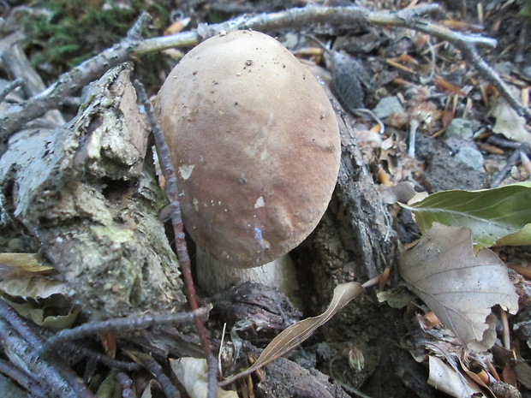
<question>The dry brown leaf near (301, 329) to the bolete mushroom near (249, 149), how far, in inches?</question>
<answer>That's roughly 3in.</answer>
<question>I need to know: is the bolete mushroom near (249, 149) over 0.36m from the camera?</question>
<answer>Nope</answer>
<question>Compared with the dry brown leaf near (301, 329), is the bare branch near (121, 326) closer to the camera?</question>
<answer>Yep</answer>
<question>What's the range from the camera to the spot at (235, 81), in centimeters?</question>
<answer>Close to 20cm.</answer>
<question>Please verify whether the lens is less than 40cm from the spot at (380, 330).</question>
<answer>Yep</answer>
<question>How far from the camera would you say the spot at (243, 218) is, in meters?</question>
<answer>The camera is 0.20m from the spot at (243, 218).</answer>
